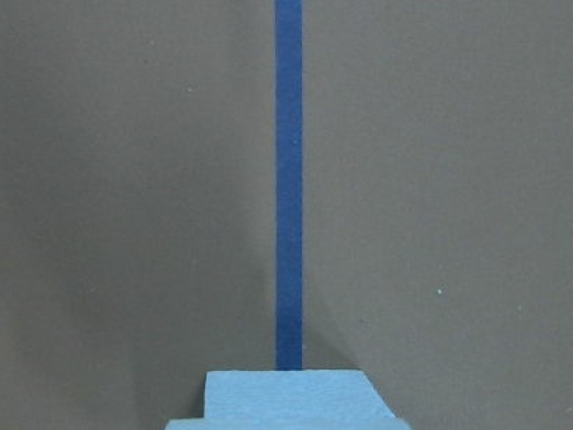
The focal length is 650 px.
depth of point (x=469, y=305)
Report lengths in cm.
Roughly 25.3 centimetres.
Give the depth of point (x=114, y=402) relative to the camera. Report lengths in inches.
Roughly 9.4 inches.
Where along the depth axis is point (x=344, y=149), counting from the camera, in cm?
Roughly 24.3 centimetres.
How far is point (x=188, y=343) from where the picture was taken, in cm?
Roughly 24.2 centimetres.
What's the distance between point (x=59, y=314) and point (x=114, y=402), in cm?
Roughly 3.9 centimetres.
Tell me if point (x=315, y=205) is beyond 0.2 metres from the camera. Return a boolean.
True
